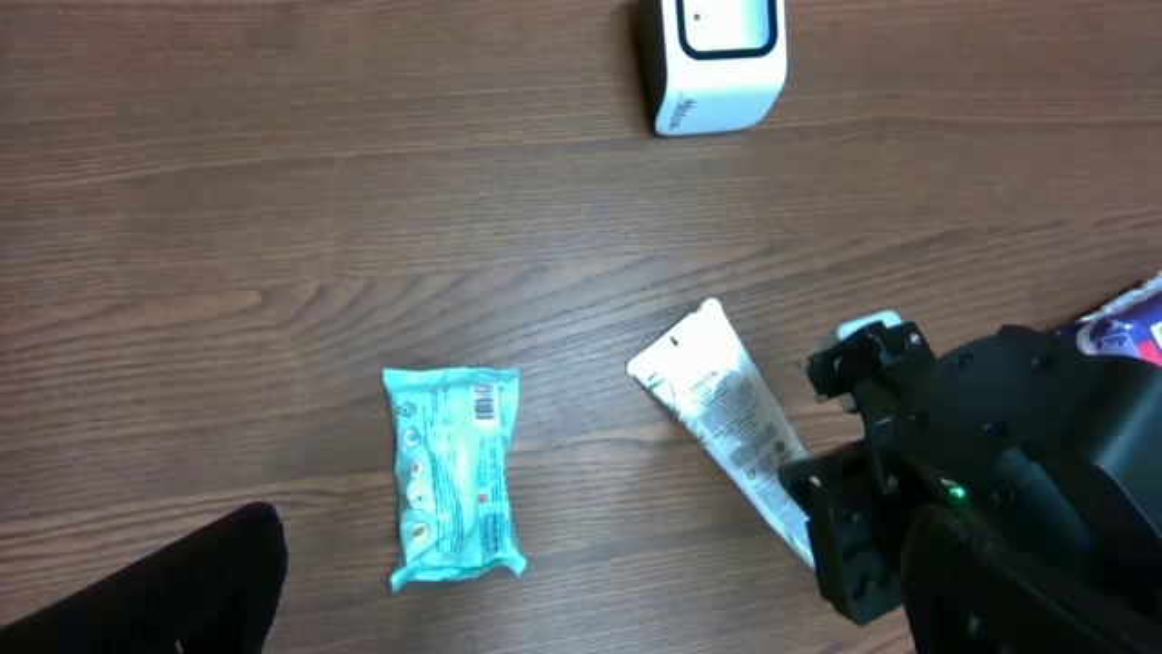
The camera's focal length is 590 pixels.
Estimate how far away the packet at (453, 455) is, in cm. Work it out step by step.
True size ≈ 12.6 cm
Opposite edges: (451, 369), (458, 577)
Size in pixels = √((458 - 451)² + (577 - 369)²) = 208 px
Depth = focal length · true size / size in pixels = 590 · 12.6 / 208 = 35.7 cm
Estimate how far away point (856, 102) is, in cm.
48.6
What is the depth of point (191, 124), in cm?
38.8
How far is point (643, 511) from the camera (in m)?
0.393
